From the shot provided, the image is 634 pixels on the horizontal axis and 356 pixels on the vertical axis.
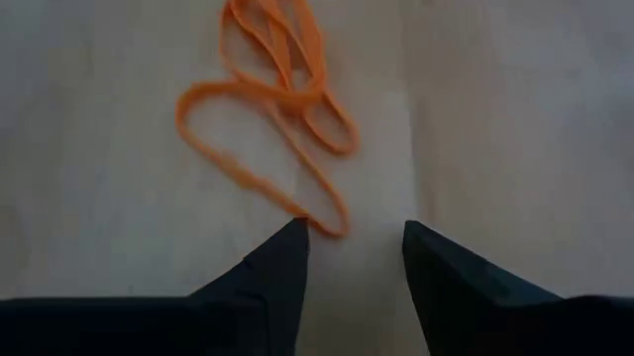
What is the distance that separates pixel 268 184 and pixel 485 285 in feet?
0.246

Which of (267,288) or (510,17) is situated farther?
(510,17)

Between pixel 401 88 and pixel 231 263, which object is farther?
pixel 401 88

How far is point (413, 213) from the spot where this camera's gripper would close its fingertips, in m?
0.024

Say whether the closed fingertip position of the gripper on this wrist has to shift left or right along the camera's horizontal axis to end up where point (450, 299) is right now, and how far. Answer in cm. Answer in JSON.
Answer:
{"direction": "right", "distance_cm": 1.8}

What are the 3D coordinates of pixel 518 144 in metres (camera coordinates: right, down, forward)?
(0.078, -0.014, 0.125)

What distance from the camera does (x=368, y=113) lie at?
0.126 metres

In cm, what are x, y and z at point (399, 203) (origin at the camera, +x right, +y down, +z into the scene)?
(2.8, 0.9, 11.5)

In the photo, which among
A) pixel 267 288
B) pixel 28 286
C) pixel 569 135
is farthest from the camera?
pixel 569 135

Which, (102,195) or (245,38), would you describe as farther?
(245,38)

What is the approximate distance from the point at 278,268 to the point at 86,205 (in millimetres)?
81

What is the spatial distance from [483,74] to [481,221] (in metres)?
0.064

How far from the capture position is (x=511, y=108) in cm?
13.1

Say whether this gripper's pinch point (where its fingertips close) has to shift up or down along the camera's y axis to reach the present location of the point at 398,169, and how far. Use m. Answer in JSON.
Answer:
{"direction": "up", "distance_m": 0.022}

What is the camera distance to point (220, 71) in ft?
0.422

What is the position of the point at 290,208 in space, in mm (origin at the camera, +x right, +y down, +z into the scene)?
(-10, 10, 112)

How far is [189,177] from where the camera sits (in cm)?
11.4

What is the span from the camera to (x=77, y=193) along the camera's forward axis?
4.32 inches

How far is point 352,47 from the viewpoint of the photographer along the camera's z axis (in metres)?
0.136

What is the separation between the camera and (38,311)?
0.118 ft

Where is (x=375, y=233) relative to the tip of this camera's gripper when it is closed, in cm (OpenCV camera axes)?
(0.9, 0.0, 0.2)

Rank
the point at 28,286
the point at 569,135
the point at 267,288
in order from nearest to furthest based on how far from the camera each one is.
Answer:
1. the point at 267,288
2. the point at 28,286
3. the point at 569,135

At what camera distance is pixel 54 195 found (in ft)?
0.358

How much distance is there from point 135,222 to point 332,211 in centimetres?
6.7

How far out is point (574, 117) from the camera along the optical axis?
131 mm

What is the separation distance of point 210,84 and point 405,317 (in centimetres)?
11.0

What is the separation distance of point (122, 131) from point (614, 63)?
0.685ft
